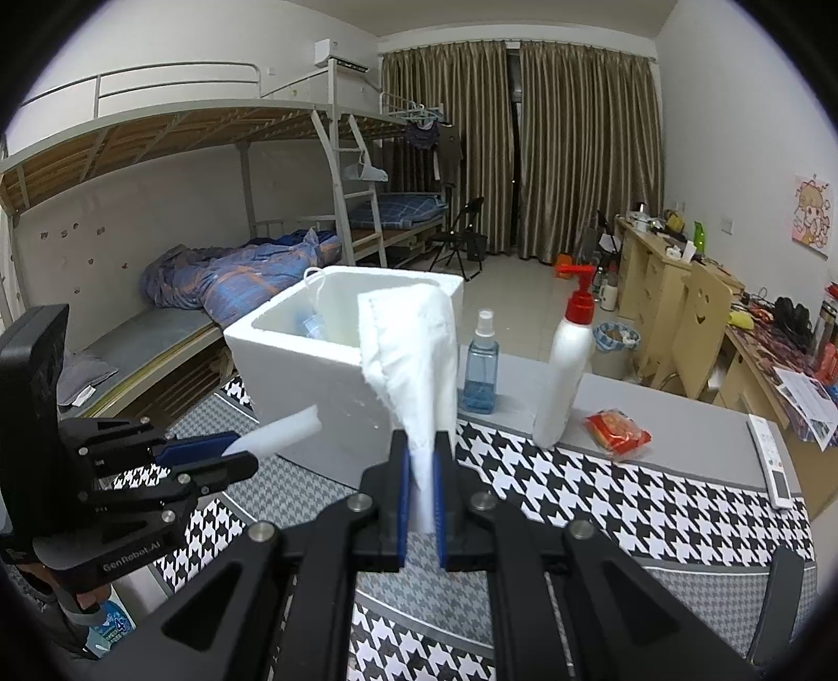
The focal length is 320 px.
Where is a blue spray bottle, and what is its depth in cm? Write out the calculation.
Position in the image: (481, 366)
Endpoints: (466, 359), (498, 364)
Apparent size = sqrt((498 - 466)**2 + (364 - 359)**2) = 32 px
True size ~ 3.6 cm
Distance from the camera = focal length * true size / apparent size = 320 * 3.6 / 32 = 36.0 cm
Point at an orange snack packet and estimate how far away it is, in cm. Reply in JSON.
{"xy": [618, 427], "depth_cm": 31.6}
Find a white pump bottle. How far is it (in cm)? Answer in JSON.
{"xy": [563, 361], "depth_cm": 27.3}
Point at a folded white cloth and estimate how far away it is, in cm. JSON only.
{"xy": [413, 357], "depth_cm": 12.1}
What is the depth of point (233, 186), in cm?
195.5
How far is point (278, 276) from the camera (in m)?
1.362
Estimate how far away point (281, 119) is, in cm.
147.4
